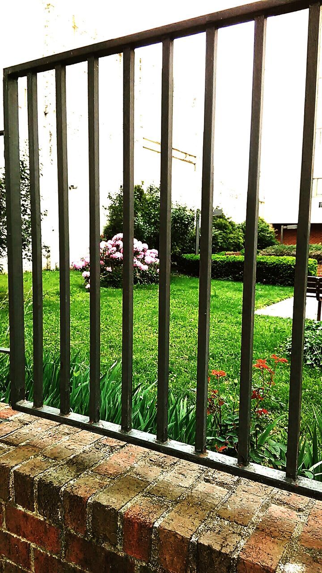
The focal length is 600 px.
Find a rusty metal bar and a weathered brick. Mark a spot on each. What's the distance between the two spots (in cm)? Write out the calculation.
Rusty metal bar: at (252, 246), depth ≈ 125.4 cm
Weathered brick: at (113, 506), depth ≈ 126.0 cm
Difference across the image ≈ 61.3 cm
Depth difference = 126.0 - 125.4 = 0.6 cm
Distance = √(difference across the image² + depth difference²) = √(61.3² + 0.6²) = 61.3 cm
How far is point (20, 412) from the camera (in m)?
1.425
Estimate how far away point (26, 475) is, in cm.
130.3
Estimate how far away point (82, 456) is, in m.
1.330
